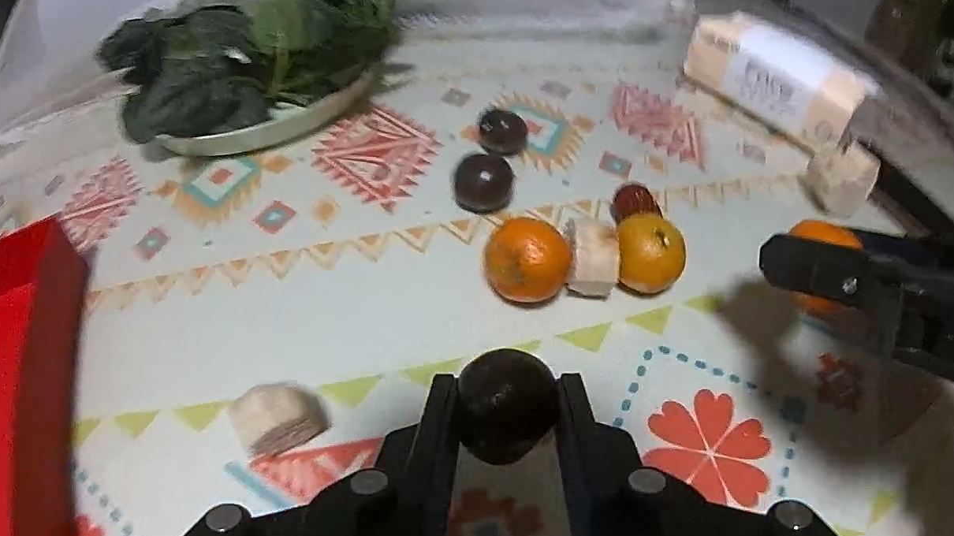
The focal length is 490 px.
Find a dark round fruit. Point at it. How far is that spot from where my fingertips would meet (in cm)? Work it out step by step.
Where the fingertips would meet: pixel (507, 388), depth ≈ 13.1 cm
Dark round fruit: pixel (508, 404), depth ≈ 11.1 cm
Forward = object depth − fingertip depth = 11.1 − 13.1 = -2.0 cm
Right of the fingertips ≈ 0.0 cm
Down from the fingertips ≈ -0.1 cm
Distance = √(forward² + right² + down²) = √((-2.0)² + 0.0² + (-0.1)²) = 2.0 cm
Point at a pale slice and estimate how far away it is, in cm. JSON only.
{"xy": [280, 418], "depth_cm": 12.9}
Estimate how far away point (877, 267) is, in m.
0.110
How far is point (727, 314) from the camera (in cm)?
20.2
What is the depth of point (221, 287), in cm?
18.8
